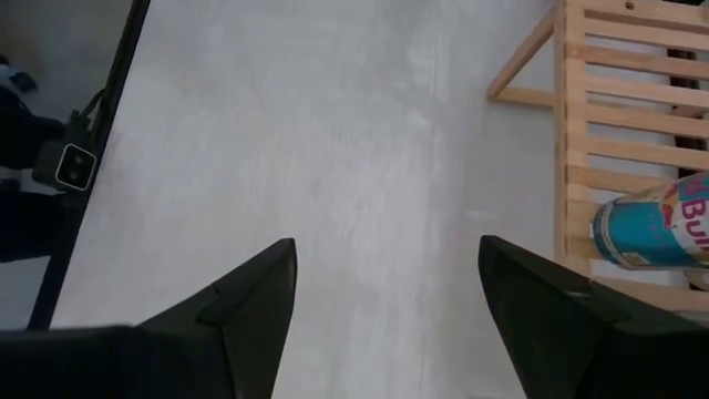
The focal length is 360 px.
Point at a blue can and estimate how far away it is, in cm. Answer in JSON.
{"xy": [655, 226], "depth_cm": 20.5}
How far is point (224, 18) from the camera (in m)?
0.49
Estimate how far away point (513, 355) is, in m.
0.09
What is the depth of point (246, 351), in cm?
6.8
